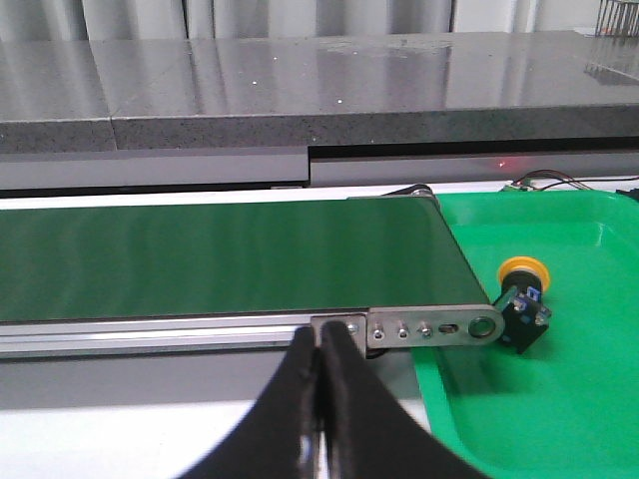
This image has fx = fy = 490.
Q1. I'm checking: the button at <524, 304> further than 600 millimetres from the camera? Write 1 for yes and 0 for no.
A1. 0

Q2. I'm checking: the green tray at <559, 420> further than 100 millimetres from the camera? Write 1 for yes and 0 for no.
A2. 1

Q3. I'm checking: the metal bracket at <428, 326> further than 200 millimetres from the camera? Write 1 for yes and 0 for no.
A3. 1

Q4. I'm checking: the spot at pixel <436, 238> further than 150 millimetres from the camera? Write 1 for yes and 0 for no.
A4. 1

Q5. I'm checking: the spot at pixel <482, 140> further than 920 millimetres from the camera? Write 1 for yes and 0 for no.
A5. 0

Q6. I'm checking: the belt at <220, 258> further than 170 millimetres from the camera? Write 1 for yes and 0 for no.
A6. 1

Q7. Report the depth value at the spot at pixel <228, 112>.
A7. 573 millimetres

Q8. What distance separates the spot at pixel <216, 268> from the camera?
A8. 336 millimetres

